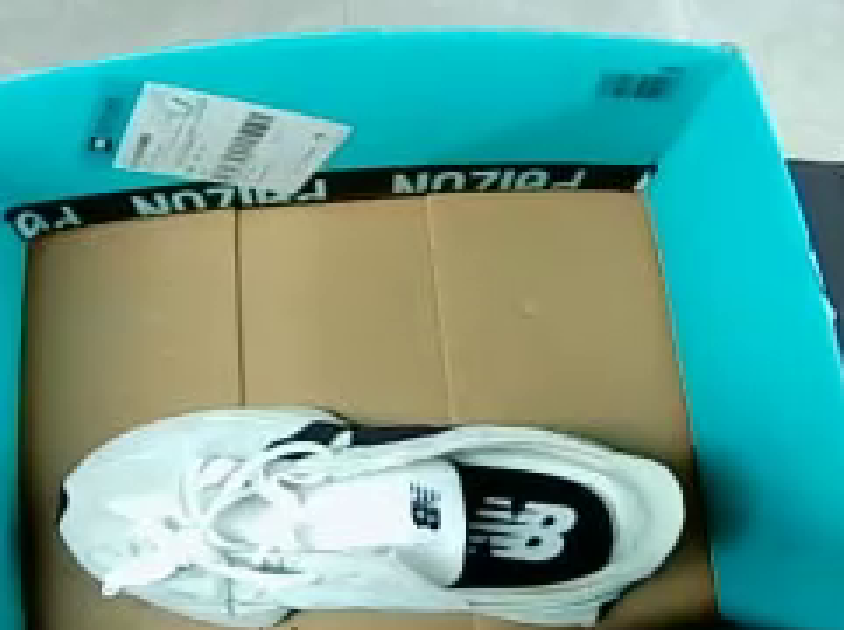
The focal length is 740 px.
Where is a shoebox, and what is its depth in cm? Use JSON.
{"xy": [544, 229], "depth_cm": 43.4}
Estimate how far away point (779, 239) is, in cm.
30.1
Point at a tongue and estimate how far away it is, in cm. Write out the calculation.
Location: (404, 512)
Edge pixels: (225, 523), (464, 523)
Size in the image = 464 - 225 = 239 px
Physical size: about 10.0 cm
Distance = focal length * physical size / size in the image = 740 * 10.0 / 239 = 31.0 cm
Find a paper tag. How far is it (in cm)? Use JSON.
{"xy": [194, 134], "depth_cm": 33.6}
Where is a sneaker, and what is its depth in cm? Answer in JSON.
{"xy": [239, 519], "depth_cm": 30.1}
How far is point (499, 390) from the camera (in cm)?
41.0
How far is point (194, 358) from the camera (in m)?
0.401
